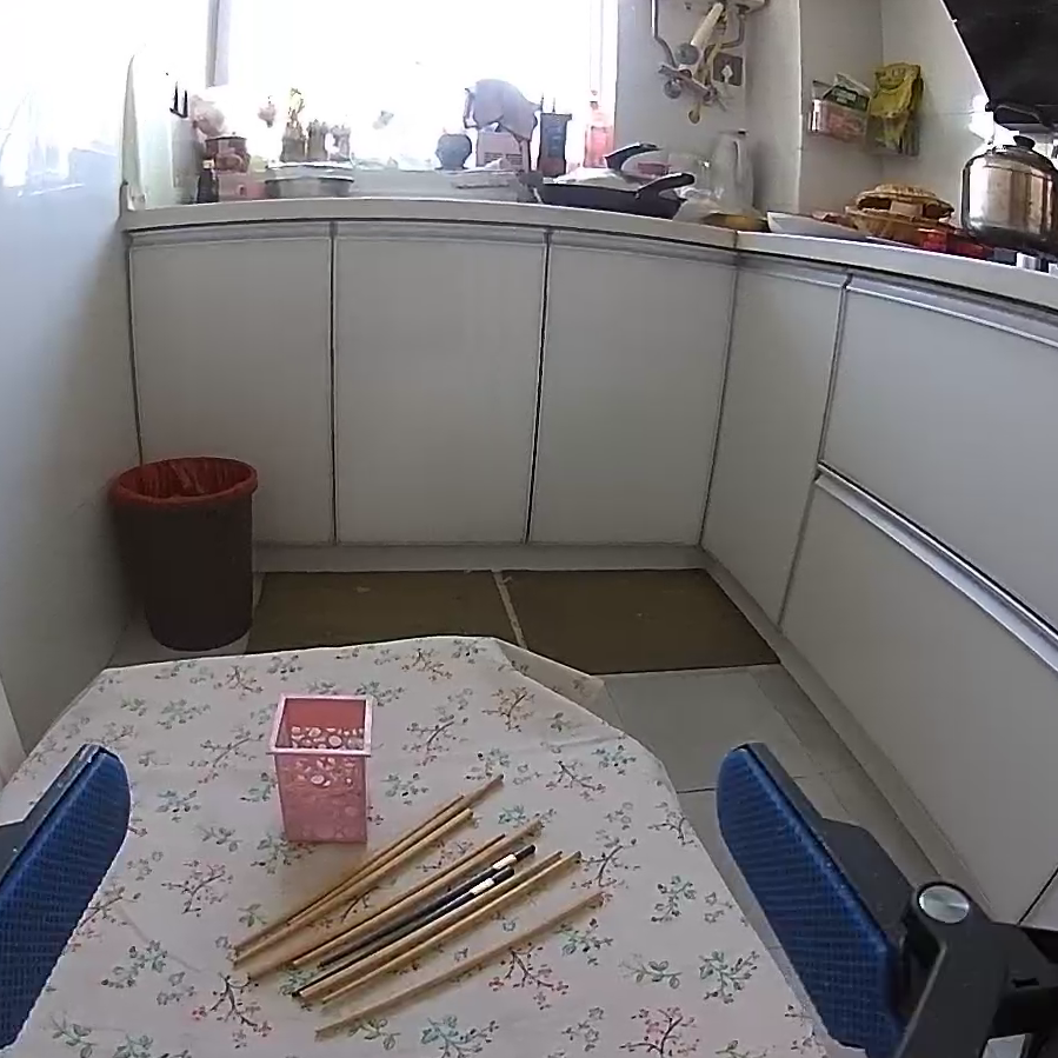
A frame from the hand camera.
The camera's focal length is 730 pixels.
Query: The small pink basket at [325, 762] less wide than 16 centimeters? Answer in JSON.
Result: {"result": true}
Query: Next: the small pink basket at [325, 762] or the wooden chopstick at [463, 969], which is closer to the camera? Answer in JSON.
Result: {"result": "wooden chopstick"}
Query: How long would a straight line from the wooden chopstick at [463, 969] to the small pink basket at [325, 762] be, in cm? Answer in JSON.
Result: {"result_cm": 18}
